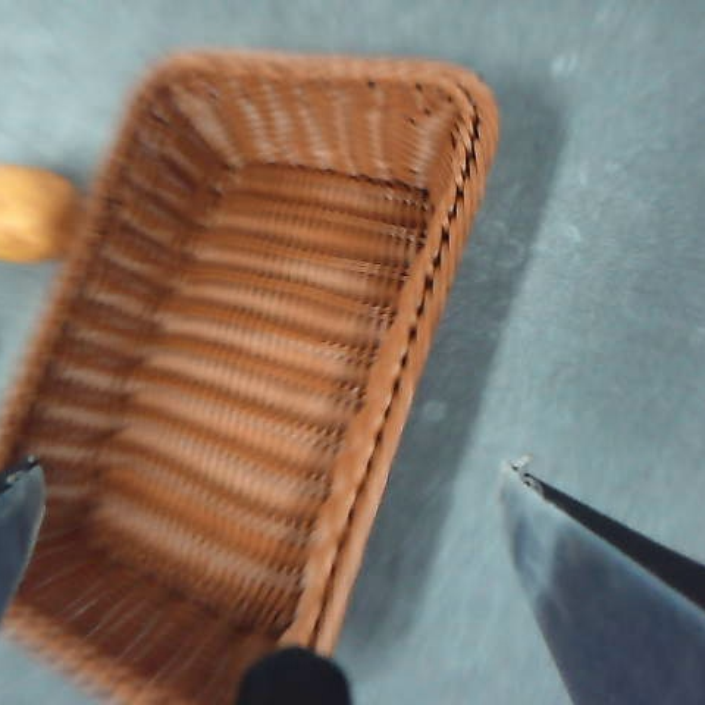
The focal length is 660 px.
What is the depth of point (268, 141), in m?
0.36
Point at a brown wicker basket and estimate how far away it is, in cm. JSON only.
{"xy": [210, 400], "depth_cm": 34.9}
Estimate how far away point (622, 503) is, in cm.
27.4
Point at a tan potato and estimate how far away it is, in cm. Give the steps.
Position in the image: (8, 212)
Edge pixels: (4, 258), (16, 167)
Size in the image = √((16 - 4)² + (258 - 167)²) = 92 px
Actual size ≈ 5.5 cm
Depth = focal length · actual size / size in the image = 660 · 5.5 / 92 = 39.5 cm
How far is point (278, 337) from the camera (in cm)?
34.3
